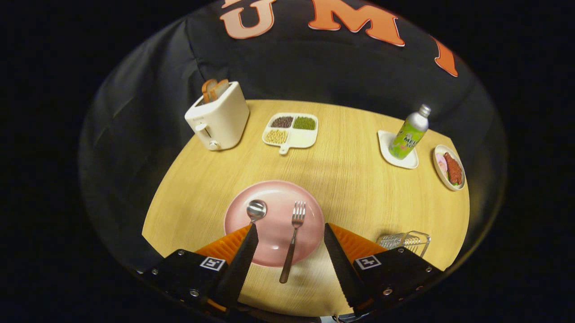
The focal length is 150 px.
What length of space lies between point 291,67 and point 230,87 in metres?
0.317

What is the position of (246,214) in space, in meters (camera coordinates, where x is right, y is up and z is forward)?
(-0.098, -0.118, 0.299)

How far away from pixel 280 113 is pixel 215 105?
275 millimetres

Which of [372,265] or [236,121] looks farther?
[236,121]

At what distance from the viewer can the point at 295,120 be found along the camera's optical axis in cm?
48.0

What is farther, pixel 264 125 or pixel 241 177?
pixel 264 125

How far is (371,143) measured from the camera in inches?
15.56

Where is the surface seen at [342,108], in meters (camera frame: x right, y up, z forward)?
(0.207, 0.276, 0.530)

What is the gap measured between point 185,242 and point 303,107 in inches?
26.14

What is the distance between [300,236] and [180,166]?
18.10 inches

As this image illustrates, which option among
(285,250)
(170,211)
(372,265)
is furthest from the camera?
(170,211)

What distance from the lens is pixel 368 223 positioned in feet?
0.865

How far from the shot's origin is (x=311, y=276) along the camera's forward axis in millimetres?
213

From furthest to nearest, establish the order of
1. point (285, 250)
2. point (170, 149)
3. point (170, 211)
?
point (170, 149) → point (170, 211) → point (285, 250)

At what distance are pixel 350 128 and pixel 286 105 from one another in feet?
0.955

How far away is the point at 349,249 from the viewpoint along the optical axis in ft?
0.289

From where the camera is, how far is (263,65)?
51.6 centimetres

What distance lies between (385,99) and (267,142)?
53.1 cm

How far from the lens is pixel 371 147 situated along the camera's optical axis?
38.6 cm

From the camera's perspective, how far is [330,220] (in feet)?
0.927

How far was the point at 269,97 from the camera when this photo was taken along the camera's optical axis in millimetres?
712

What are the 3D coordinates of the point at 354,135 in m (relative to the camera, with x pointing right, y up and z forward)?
(0.198, 0.115, 0.424)

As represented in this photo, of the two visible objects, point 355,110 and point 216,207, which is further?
point 355,110
